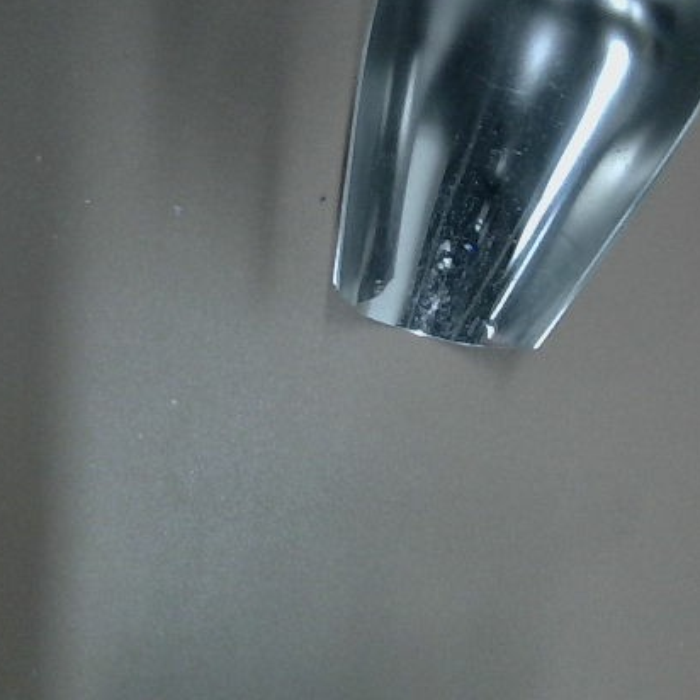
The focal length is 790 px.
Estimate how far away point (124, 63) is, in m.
0.24
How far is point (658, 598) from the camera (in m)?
0.31
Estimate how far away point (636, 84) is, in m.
0.23
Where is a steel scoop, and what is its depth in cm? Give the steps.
Pixel: (547, 36)
Endpoints: (364, 63), (677, 142)
Size in the image = √((677 - 364)² + (142 - 63)²) = 323 px
Real size ≈ 9.3 cm
Distance from the camera = focal length × real size / size in the image = 790 × 9.3 / 323 = 22.7 cm
